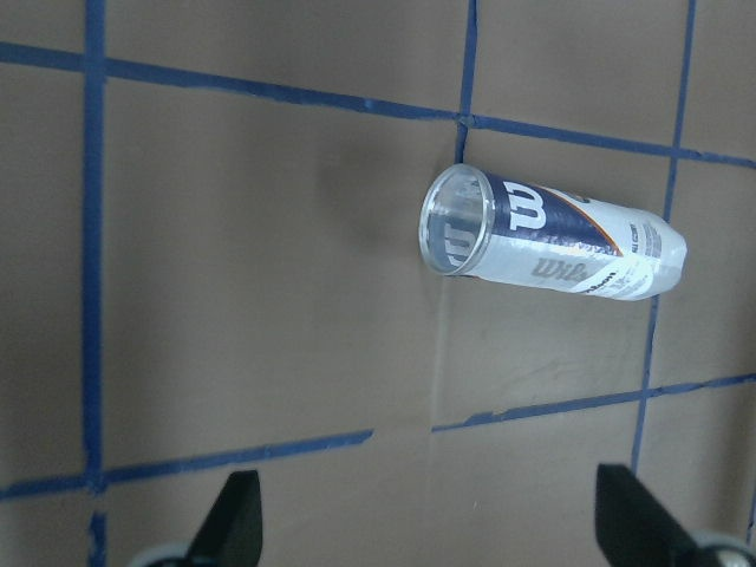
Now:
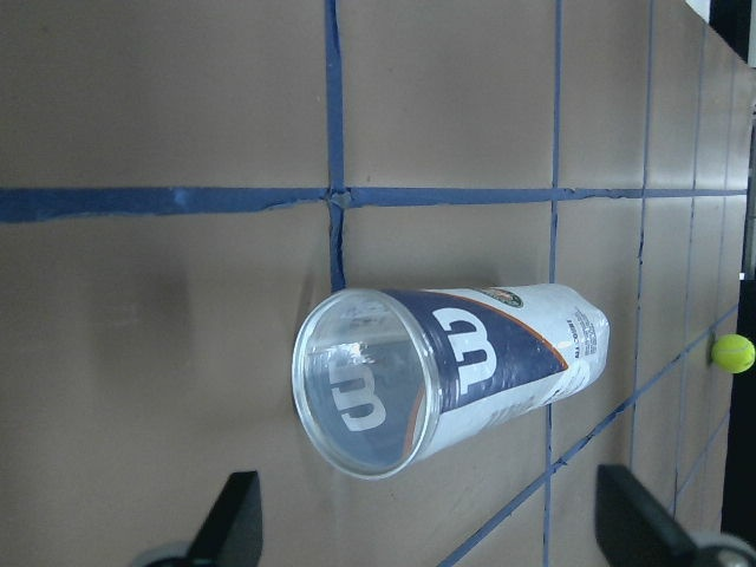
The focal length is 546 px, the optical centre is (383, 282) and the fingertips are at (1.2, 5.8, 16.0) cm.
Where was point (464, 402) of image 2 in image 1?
[512, 236]
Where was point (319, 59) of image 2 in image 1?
[462, 32]
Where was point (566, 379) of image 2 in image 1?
[621, 266]
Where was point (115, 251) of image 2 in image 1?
[333, 126]
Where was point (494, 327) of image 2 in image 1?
[550, 203]
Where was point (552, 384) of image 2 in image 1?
[604, 263]
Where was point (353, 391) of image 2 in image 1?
[455, 229]
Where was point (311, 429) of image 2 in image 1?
[424, 248]
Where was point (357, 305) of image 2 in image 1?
[463, 182]
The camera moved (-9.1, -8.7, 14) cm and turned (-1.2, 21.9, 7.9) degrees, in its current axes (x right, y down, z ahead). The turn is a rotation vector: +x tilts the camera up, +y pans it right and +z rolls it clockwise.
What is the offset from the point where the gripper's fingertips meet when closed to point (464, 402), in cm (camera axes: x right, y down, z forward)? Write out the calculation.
Same point in image 1: (512, 236)
Lens distortion: small
Without the rotation = (512, 236) rotated by (1.2, -21.9, -7.9) degrees = (293, 222)
Parallax in y = 222 − 402 = -180 px
Pixels from centre = 222 − 282 = -60 px
Depth = (focal length × move down − pixels from centre × move ahead) / parallax = (546 × (-8.7) − (-60) × 14) / (-180) = (-4750.2 − (-840)) / (-180) = -3910.2 / (-180) = 21.7 cm
Right of the camera = (x − centre x) × depth / focal length = (464 − 383) × 21.7 / 546 = 3.2 cm
Down from the camera = (y − centre y) × depth / focal length = (402 − 282) × 21.7 / 546 = 4.8 cm
From the fingertips = (right, down, depth) − fingertips = (3.2, 4.8, 21.7) − (1.2, 5.8, 16.0) = (2.0, -1.0, 5.7) cm
Would the fingertips close on that exact spot? no
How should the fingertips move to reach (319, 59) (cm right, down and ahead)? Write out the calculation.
Same point in image 1: (462, 32)
Lens distortion: small
Without the rotation = (462, 32) rotated by (1.2, -21.9, -7.9) degrees = (212, 16)
Parallax in x = 212 − 319 = -107 px
Pixels from centre = 212 − 383 = -171 px
Depth = (focal length × move right − pixels from centre × move ahead) / parallax = (546 × (-9.1) − (-171) × 14) / (-107) = (-4968.6 − (-2394)) / (-107) = -2574.6 / (-107) = 24.1 cm
Right of the camera = (x − centre x) × depth / focal length = (319 − 383) × 24.1 / 546 = -2.8 cm
Down from the camera = (y − centre y) × depth / focal length = (59 − 282) × 24.1 / 546 = -9.8 cm
From the fingertips = (right, down, depth) − fingertips = (-2.8, -9.8, 24.1) − (1.2, 5.8, 16.0) = (-4.0, -15.6, 8.1) cm
Would the fingertips close on that exact spot? no
